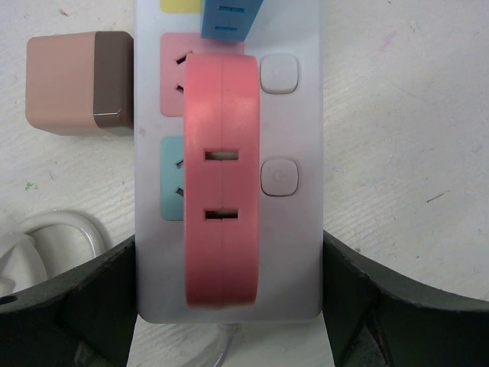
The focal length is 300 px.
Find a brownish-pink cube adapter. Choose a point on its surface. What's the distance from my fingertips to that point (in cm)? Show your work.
Where the fingertips would meet: at (232, 235), depth ~ 14.8 cm
Brownish-pink cube adapter: at (79, 86), depth ~ 11.7 cm
Forward = object depth - fingertip depth = 11.7 - 14.8 = -3.1 cm
Right of the fingertips ~ -6.0 cm
Down from the fingertips ~ -6.4 cm
Straight-line distance = sqrt(forward**2 + right**2 + down**2) = sqrt((-3.1)**2 + (-6.0)**2 + (-6.4)**2) = 9.3 cm
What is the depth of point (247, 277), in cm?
8.9
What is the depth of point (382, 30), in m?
0.140
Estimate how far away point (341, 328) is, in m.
0.107
